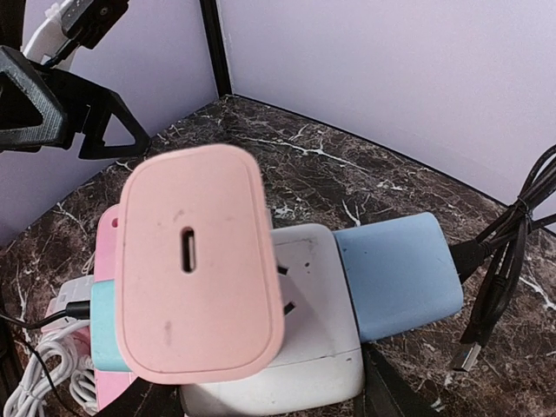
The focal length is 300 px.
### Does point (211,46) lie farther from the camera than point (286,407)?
Yep.

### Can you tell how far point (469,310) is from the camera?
Around 302 mm.

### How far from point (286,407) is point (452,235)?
410 mm or so.

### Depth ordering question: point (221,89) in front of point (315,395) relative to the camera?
Nope.

